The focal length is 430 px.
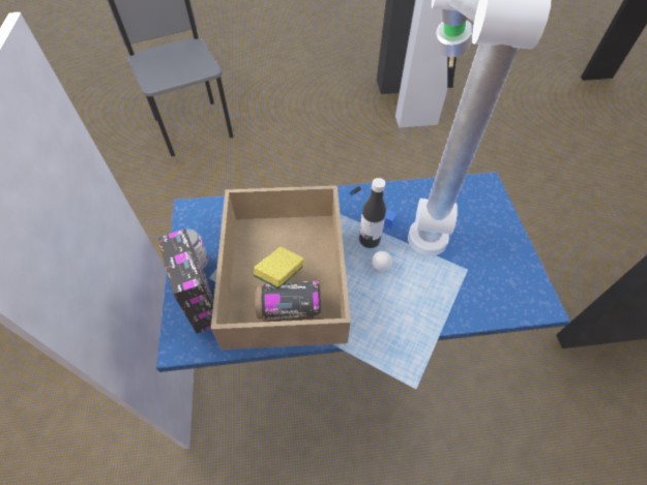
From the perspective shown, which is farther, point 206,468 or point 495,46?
point 206,468

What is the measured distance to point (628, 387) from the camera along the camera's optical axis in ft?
5.983

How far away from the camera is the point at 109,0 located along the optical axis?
2185 millimetres

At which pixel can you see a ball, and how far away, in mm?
[382, 261], 1097 mm

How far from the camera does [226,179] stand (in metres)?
2.509

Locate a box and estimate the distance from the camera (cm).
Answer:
(187, 279), 88.6 cm

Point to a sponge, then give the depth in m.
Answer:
(278, 267), 1.023 m

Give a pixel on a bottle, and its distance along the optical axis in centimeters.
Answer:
(373, 216), 106.6 centimeters

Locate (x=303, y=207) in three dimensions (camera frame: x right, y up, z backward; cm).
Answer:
(-5.6, 9.9, -120.3)

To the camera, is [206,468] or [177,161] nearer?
[206,468]

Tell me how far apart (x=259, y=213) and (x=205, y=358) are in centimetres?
42.6

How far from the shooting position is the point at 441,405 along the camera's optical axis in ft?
5.823

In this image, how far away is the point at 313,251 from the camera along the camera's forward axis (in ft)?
3.833

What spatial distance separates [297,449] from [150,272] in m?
0.896

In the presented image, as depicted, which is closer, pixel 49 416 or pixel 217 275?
pixel 217 275

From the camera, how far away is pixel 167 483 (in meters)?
1.606

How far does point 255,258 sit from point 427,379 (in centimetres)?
107.9

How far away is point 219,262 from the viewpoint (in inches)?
39.72

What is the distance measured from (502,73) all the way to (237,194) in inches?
27.56

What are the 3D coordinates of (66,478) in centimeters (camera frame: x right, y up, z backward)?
(-97.5, -89.6, -161.4)

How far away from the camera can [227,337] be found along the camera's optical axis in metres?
0.953
